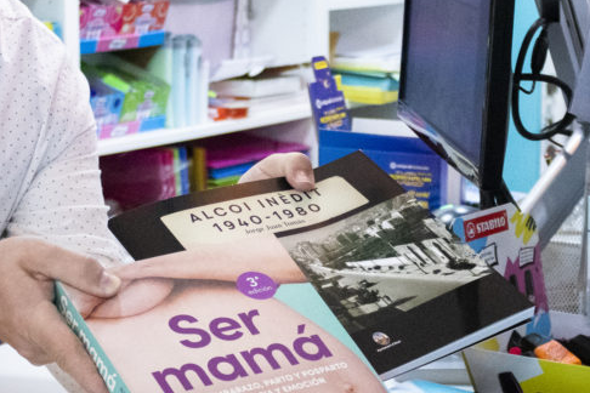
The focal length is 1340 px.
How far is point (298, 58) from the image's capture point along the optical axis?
13.6 ft

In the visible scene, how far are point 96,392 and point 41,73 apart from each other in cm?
88

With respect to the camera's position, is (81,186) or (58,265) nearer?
(58,265)

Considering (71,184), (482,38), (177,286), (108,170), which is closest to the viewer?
(177,286)

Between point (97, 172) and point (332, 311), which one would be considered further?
point (97, 172)

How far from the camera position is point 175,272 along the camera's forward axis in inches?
45.3

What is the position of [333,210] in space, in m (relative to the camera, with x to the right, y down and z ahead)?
(0.04, 0.01, 1.29)

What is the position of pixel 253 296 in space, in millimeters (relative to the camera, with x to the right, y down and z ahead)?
(-36, 86, 1150)

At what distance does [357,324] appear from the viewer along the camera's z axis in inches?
45.0

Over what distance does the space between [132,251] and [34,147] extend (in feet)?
2.52

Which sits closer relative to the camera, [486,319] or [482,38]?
[486,319]

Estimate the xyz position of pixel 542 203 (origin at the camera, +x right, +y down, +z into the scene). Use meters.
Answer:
(0.33, 0.01, 1.82)

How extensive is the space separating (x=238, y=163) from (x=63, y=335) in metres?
2.82

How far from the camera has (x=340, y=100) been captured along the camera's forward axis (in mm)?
2492

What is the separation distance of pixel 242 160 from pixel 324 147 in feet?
5.98

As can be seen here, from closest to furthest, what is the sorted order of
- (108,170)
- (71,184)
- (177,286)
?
1. (177,286)
2. (71,184)
3. (108,170)

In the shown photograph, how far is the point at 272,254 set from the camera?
120cm

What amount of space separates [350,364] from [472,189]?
2503 mm

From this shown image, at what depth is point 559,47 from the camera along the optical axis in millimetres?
1792

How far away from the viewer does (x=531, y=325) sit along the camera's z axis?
1599 millimetres

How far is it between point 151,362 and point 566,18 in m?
0.93

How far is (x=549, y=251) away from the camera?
186 cm

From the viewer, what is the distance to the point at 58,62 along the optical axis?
6.64 feet
